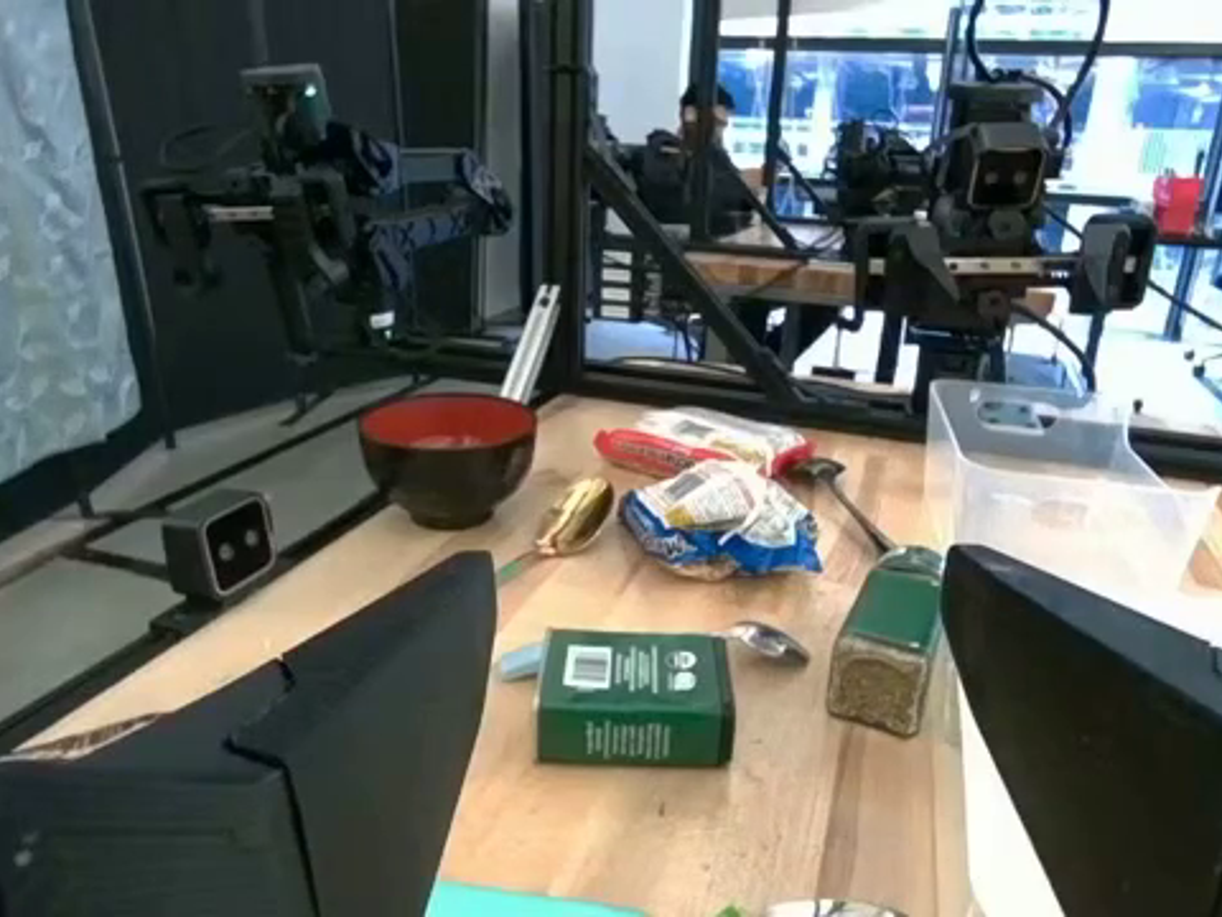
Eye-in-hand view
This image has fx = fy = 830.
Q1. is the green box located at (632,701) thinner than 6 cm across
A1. No.

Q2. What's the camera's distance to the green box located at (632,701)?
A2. Depth: 34 cm.

